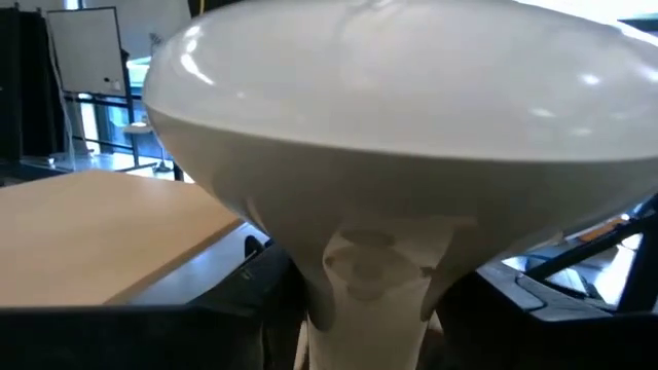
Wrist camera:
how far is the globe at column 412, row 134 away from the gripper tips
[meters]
Something like 0.066 m.
